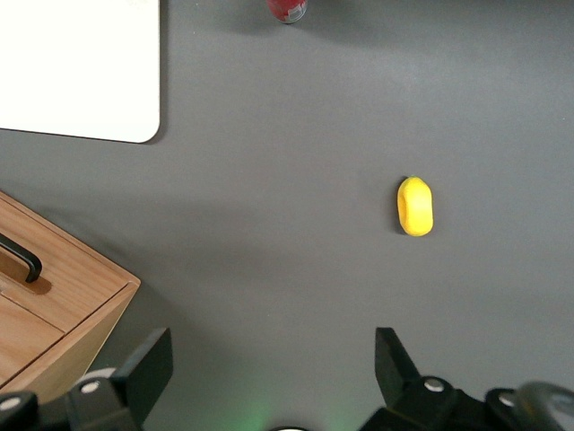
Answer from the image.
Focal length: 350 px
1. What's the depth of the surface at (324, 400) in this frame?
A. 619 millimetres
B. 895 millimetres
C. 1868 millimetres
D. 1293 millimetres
A. 619 millimetres
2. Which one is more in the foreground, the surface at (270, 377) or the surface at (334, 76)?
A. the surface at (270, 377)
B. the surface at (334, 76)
B. the surface at (334, 76)
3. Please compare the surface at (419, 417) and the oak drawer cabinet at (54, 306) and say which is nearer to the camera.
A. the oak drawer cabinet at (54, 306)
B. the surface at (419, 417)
B. the surface at (419, 417)
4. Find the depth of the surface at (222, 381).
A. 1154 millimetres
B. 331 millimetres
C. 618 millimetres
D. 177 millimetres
C. 618 millimetres
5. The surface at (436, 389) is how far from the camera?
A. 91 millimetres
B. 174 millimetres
A. 91 millimetres
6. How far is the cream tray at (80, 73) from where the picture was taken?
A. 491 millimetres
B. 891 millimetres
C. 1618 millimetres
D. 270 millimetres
A. 491 millimetres
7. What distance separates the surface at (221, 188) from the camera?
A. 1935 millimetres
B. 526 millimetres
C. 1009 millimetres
B. 526 millimetres
